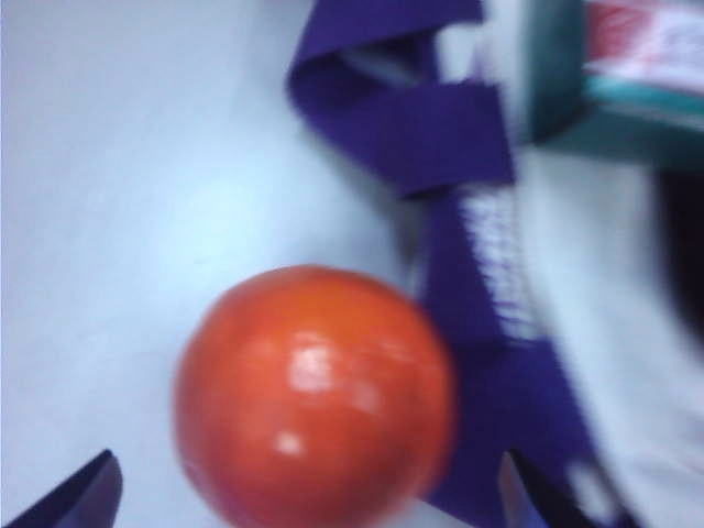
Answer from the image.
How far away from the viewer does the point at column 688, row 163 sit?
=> The point at column 688, row 163 sits about 16.3 cm away.
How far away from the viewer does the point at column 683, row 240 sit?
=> The point at column 683, row 240 sits about 17.8 cm away.
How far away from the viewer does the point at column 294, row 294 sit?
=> The point at column 294, row 294 sits about 13.0 cm away.
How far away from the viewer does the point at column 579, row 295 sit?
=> The point at column 579, row 295 sits about 16.1 cm away.
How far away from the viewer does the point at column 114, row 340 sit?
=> The point at column 114, row 340 sits about 18.5 cm away.
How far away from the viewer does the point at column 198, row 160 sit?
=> The point at column 198, row 160 sits about 21.0 cm away.
